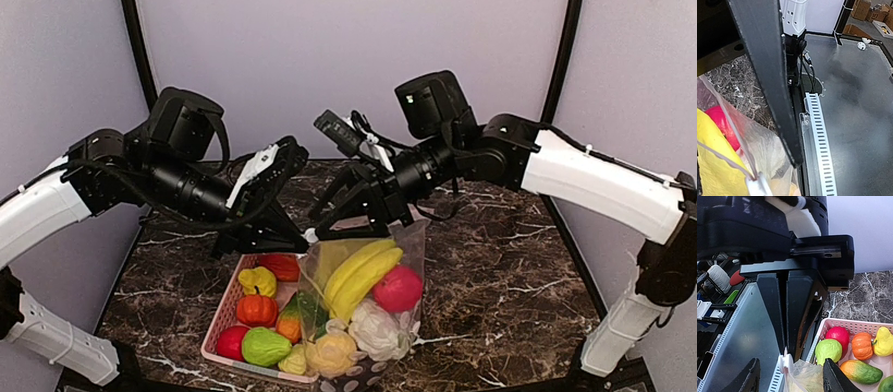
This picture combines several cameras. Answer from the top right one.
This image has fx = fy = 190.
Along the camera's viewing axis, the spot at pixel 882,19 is 2968 mm out.
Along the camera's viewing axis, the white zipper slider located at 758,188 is 80 mm out.
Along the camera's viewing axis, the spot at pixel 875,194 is 425 mm out.
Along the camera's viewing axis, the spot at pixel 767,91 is 66 mm out.
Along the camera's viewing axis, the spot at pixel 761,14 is 62 mm out.
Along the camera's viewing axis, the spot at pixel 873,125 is 558 mm out.
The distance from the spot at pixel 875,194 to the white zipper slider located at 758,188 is 462 mm.
